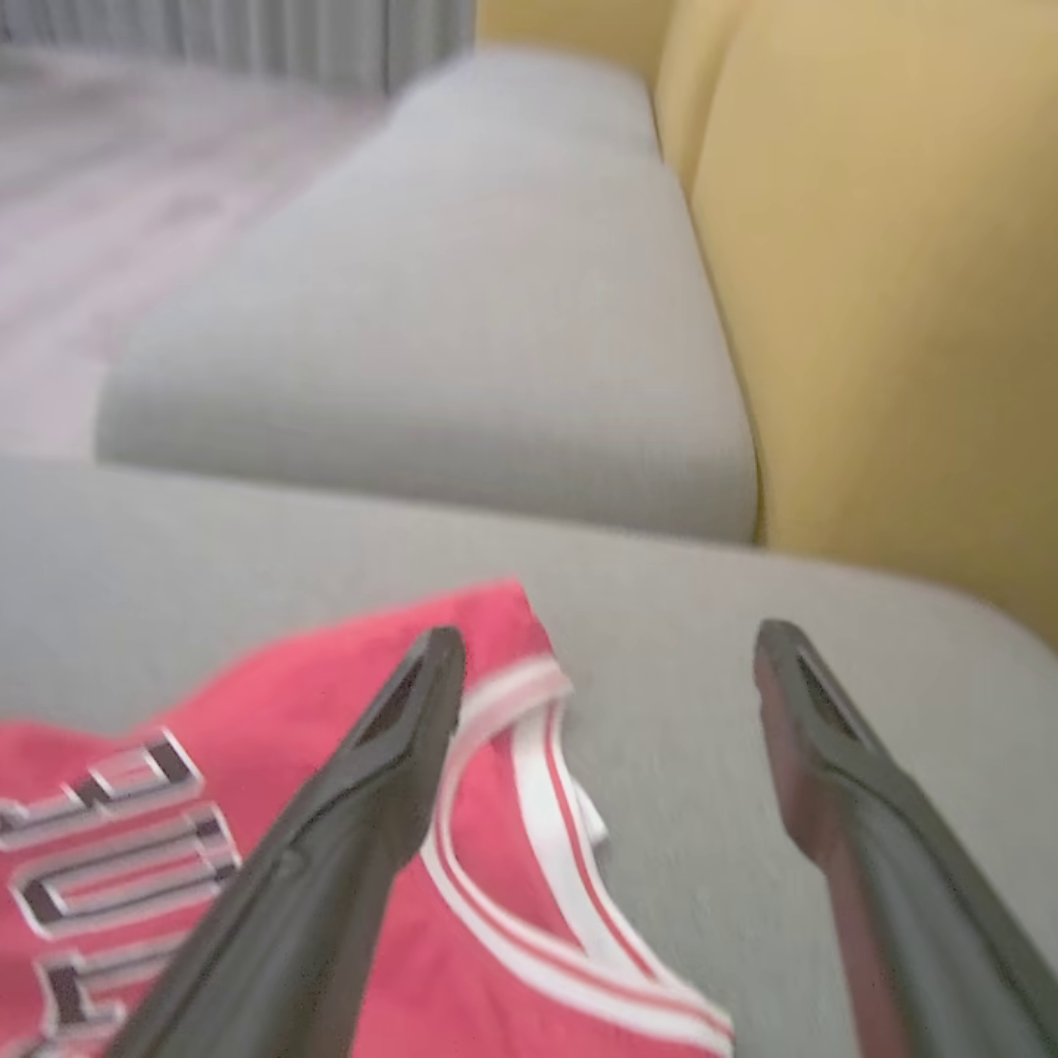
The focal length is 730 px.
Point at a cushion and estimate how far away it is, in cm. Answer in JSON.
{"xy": [448, 343], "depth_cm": 63.2}
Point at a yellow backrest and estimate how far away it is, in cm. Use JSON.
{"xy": [1048, 203], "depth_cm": 41.4}
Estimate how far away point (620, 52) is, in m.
2.282
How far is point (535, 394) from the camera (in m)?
0.610
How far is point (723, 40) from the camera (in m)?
1.305
